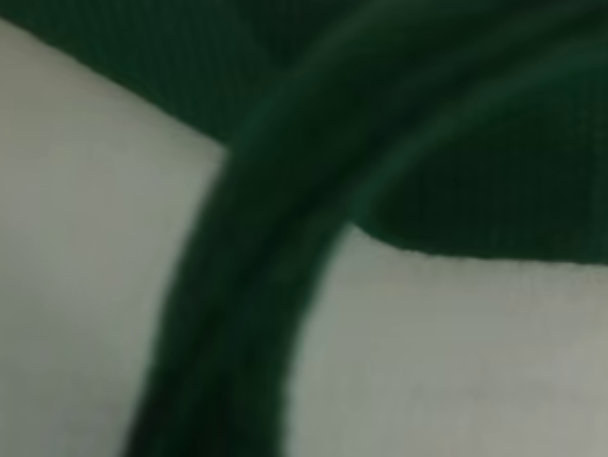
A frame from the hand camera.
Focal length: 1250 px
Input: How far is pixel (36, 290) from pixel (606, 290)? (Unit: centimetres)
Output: They're about 11.8cm apart.
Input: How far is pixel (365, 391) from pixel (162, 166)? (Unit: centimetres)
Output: They're about 6.4cm apart.
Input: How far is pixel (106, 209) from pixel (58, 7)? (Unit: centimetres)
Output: They're about 4.0cm apart.
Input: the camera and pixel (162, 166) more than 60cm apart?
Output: no
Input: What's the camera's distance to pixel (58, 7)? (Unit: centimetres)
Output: 24.0cm, roughly.
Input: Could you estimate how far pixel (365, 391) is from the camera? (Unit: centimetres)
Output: About 26.5cm.
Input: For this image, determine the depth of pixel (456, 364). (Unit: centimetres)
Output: It's about 26.6cm away.
